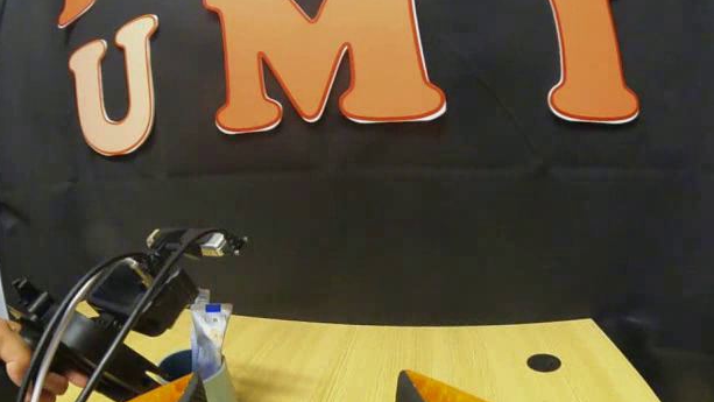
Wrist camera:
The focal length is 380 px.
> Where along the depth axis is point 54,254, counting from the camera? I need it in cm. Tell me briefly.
63.8 centimetres.
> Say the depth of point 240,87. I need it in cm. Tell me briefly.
Roughly 53.8 centimetres from the viewpoint.
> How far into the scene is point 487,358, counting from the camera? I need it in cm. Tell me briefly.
46.7 centimetres.
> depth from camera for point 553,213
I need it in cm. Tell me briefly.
Maybe 48.4 centimetres.
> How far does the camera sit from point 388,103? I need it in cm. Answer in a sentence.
That's 49.6 centimetres.
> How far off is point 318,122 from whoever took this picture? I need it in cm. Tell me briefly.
About 52.8 centimetres from the camera.
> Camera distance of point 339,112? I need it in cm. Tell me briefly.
51.7 centimetres from the camera.
